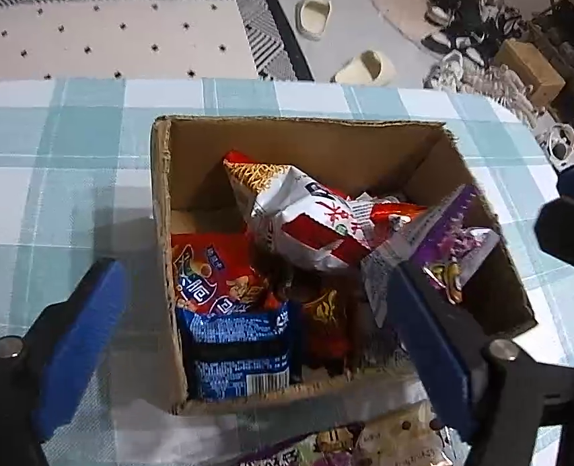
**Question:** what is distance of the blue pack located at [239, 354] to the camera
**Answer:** Roughly 9.0in.

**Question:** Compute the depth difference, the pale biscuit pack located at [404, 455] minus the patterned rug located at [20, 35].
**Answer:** Roughly -28.2in.

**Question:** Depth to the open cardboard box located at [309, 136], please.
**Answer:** Roughly 10.0in.

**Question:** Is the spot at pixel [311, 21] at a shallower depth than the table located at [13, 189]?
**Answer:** No.

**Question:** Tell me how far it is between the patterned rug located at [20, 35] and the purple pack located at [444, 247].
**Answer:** Roughly 51.5in.

